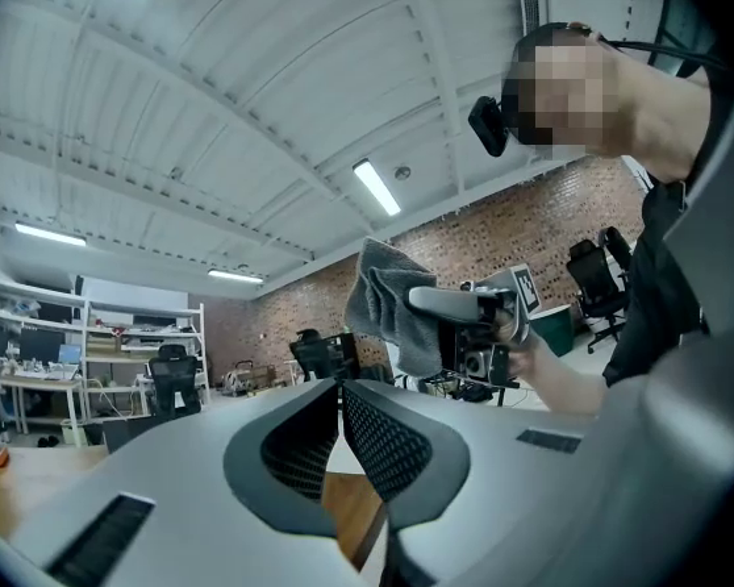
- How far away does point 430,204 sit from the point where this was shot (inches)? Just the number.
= 139.0
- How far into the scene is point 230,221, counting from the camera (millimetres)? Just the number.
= 2630
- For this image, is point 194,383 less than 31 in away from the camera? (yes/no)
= No.
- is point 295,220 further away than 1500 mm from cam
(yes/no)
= Yes.
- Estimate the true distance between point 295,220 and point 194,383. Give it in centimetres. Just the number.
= 281.7
